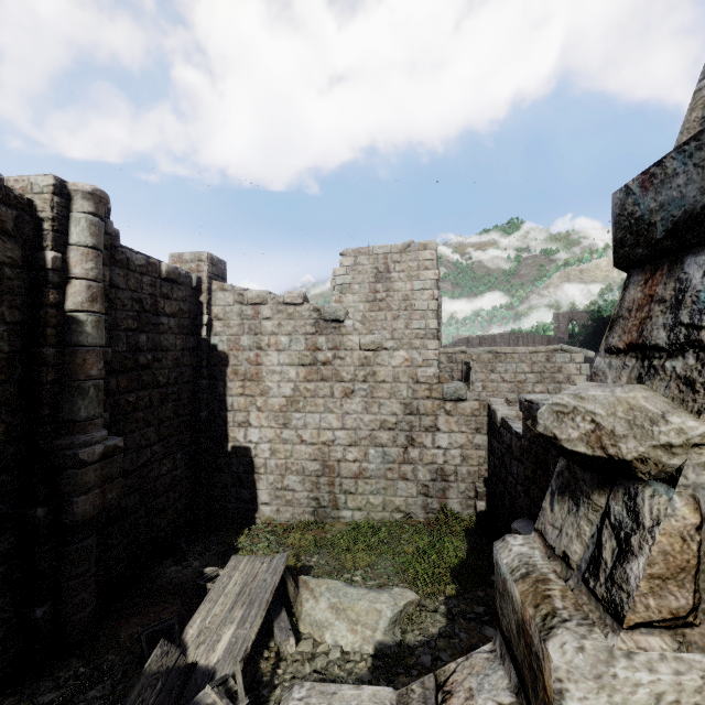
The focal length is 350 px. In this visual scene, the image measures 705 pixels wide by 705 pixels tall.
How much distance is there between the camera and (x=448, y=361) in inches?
619

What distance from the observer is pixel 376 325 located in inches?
610

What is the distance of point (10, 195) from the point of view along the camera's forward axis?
5719mm

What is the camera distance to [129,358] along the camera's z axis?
8227 mm

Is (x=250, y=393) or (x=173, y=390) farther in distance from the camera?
(x=250, y=393)

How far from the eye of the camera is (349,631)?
5973 mm

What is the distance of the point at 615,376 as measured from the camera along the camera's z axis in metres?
1.72

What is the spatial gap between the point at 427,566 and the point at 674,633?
673 cm

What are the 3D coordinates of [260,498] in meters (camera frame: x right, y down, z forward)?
(-2.83, 4.50, 10.86)

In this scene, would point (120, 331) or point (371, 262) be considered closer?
point (120, 331)

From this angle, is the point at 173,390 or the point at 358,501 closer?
the point at 173,390

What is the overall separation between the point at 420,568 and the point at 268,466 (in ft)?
18.4

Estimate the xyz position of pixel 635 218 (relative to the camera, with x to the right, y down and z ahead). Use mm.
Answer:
(1440, -682, 1797)

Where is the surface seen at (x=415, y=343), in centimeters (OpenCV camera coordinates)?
(270, -40, 1502)

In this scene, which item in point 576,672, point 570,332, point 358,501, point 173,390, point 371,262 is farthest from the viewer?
point 570,332

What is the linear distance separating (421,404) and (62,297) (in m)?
8.66

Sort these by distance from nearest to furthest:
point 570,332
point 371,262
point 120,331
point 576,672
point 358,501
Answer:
point 576,672 → point 120,331 → point 358,501 → point 371,262 → point 570,332

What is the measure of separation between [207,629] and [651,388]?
283 inches

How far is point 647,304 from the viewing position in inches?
66.1

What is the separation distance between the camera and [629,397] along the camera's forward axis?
54.3 inches

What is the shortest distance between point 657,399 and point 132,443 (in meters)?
9.61

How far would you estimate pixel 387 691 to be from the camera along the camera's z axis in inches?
77.8

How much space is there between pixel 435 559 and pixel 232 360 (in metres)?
7.77
